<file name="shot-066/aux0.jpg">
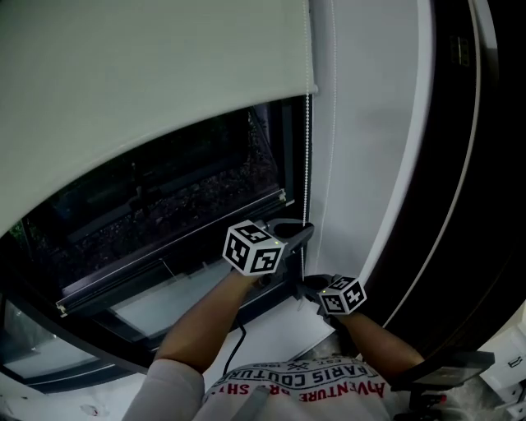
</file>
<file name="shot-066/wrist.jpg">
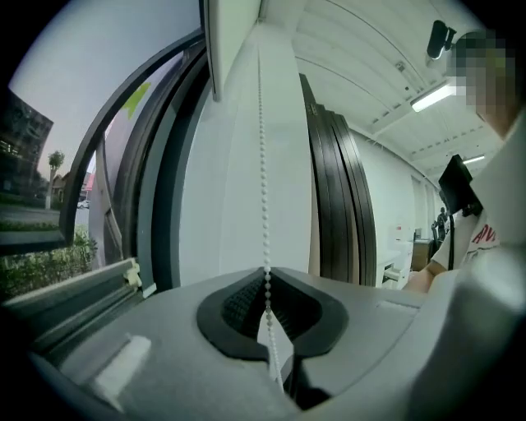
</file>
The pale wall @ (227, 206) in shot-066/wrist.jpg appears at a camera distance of 210 millimetres.
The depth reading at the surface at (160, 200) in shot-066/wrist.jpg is 161 millimetres.
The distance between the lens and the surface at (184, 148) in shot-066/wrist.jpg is 182 millimetres.
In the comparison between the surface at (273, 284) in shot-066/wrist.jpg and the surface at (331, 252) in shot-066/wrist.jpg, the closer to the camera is the surface at (273, 284) in shot-066/wrist.jpg.
